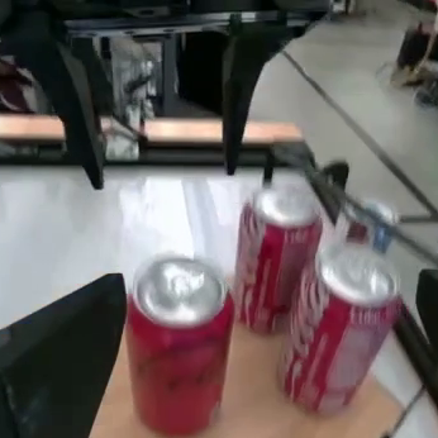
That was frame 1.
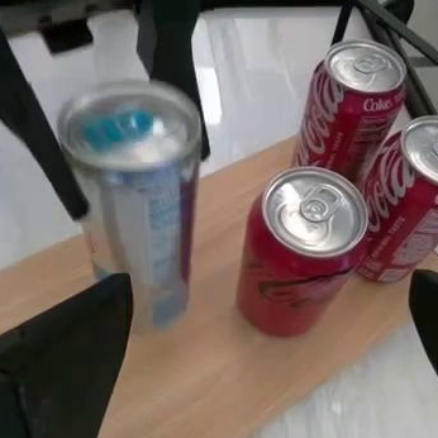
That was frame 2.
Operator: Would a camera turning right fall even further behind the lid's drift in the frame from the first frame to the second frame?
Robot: No
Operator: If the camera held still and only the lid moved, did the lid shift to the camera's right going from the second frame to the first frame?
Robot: No
